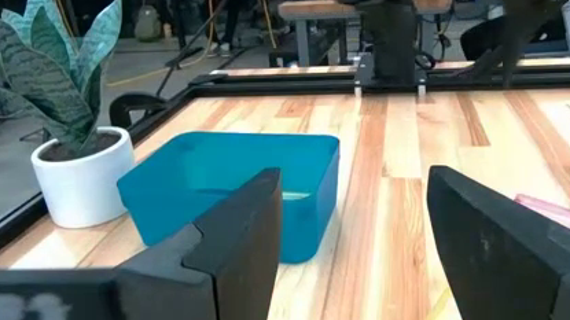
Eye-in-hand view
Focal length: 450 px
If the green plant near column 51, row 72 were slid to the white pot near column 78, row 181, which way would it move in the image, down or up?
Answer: down
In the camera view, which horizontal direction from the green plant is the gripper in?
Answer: right
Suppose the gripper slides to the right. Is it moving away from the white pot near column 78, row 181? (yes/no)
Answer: Yes.
